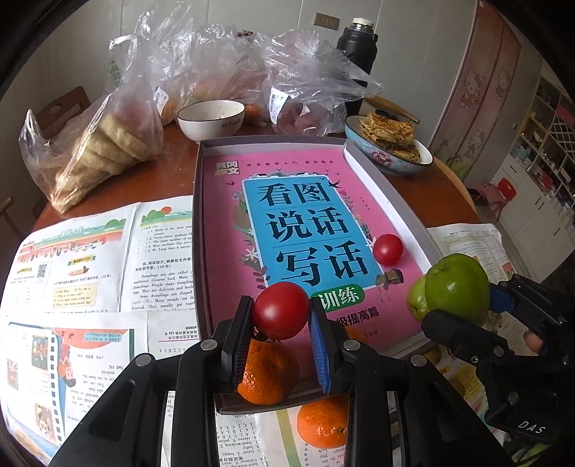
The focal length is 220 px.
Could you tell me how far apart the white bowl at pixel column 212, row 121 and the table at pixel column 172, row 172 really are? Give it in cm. 9 cm
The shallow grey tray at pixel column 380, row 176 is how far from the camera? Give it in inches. 10 in
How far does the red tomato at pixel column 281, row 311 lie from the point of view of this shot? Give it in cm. 10 cm
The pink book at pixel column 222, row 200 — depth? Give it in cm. 24 cm
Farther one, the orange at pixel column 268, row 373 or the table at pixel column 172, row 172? the table
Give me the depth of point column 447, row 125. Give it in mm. 1147 mm
